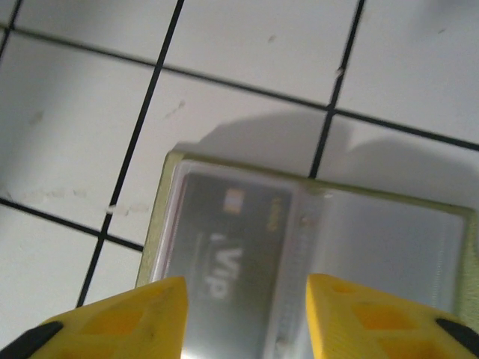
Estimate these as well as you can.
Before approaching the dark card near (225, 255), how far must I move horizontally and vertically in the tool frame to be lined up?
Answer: Left by 0.9 cm, down by 2.7 cm.
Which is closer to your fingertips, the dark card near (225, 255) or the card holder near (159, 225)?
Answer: The dark card.
